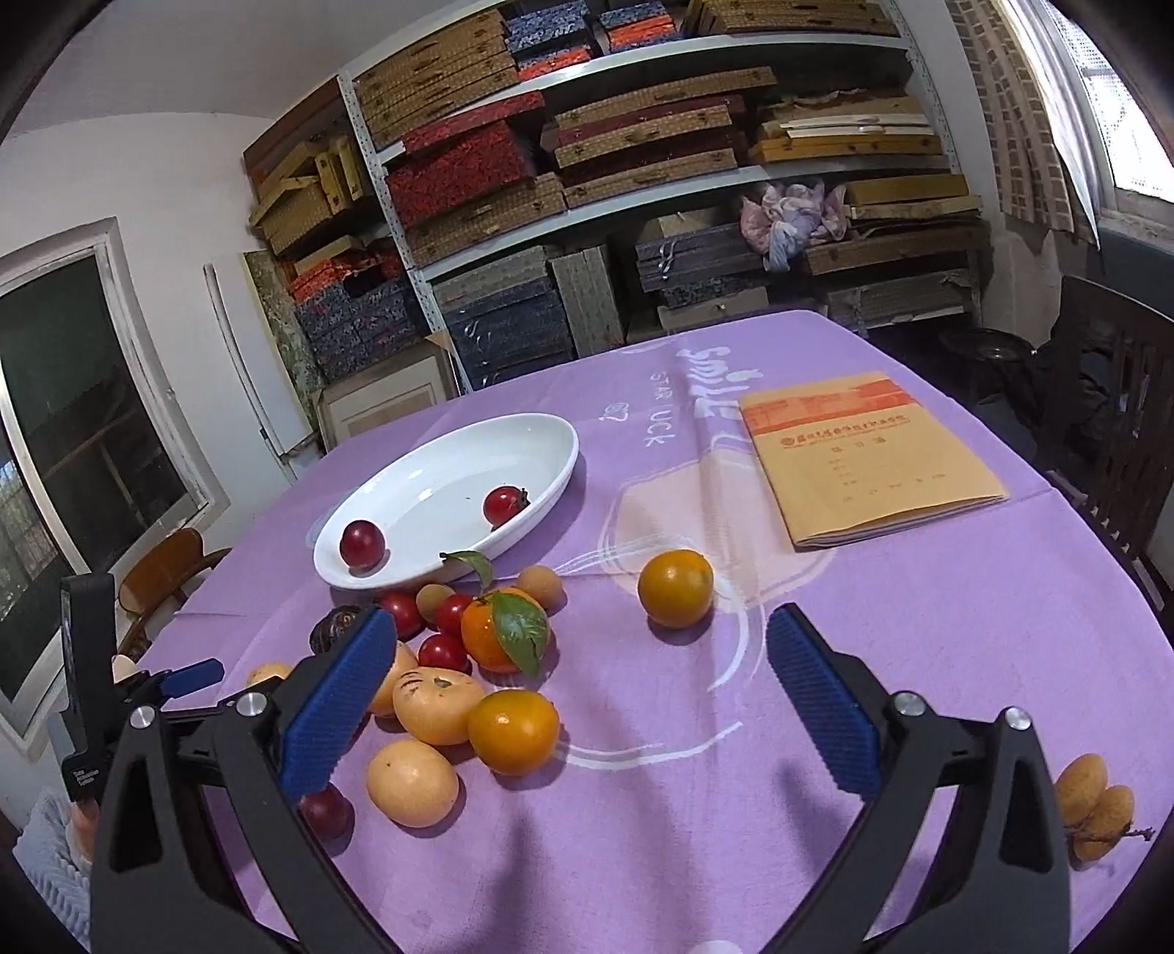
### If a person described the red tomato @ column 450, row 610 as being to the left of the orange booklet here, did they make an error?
no

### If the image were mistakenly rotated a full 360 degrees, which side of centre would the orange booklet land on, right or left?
right

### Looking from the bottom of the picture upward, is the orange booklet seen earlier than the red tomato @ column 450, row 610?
no

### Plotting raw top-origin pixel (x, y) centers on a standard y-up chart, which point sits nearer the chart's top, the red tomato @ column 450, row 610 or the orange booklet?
the red tomato

